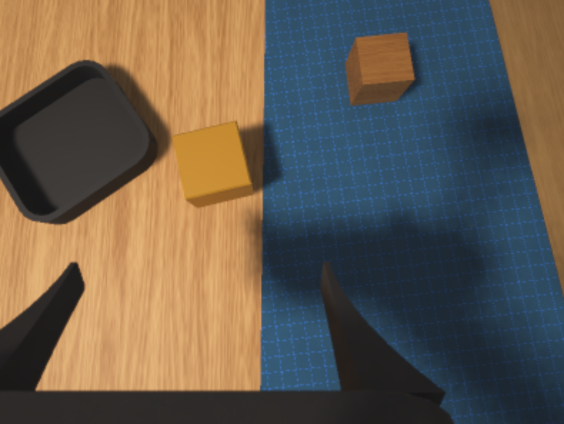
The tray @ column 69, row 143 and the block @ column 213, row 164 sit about 138 millimeters from each other.
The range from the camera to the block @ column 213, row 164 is 243 millimeters.
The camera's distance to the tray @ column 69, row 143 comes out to 283 millimeters.
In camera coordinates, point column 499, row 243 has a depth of 294 millimeters.
